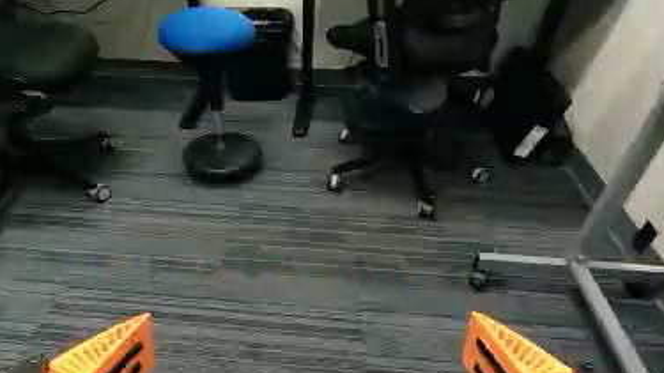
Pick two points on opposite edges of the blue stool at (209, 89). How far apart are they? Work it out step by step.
True size ≈ 60.1 cm
Edge pixels: (204, 8), (216, 181)
Size in the image = √((216 - 204)² + (181 - 8)²) = 173 px
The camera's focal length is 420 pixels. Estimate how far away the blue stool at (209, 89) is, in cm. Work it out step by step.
Depth = focal length × true size / size in the image = 420 × 60.1 / 173 = 145.9 cm
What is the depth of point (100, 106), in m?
2.188
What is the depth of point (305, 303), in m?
1.262
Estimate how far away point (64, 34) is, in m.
1.424
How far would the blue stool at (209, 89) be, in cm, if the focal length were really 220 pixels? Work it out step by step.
Depth = focal length × true size / size in the image = 220 × 60.1 / 173 = 76.4 cm
